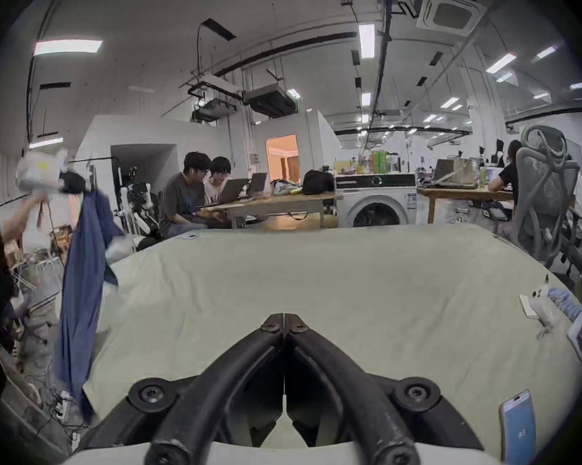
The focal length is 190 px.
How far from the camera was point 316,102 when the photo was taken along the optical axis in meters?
6.802

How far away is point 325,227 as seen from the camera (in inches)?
57.48

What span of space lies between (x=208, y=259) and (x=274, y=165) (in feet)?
20.116

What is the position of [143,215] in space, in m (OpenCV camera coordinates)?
(-2.381, -0.278, 2.470)

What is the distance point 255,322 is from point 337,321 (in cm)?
17.2

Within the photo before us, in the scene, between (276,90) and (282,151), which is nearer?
(276,90)

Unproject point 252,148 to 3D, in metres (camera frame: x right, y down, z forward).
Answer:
(-1.308, -2.876, 6.071)

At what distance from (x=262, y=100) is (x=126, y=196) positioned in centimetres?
430.3

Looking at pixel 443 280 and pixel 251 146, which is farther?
pixel 251 146

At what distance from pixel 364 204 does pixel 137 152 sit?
5398 millimetres

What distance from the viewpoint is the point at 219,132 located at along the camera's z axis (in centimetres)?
554.0

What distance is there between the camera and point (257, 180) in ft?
5.443

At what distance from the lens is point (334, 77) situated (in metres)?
5.806

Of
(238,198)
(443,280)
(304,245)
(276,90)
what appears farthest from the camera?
(276,90)

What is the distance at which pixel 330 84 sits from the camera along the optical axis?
20.002 feet

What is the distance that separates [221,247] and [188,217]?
95.6 cm

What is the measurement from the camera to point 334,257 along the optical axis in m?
0.666

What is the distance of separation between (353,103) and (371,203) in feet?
25.619

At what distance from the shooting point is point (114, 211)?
2480 mm

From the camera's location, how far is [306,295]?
0.460 metres

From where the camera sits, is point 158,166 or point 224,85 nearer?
point 224,85

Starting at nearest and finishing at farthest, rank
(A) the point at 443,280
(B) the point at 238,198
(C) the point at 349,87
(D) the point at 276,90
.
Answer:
(A) the point at 443,280
(B) the point at 238,198
(D) the point at 276,90
(C) the point at 349,87

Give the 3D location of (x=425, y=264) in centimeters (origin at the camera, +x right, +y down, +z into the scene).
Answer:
(42.8, 10.1, 51.0)
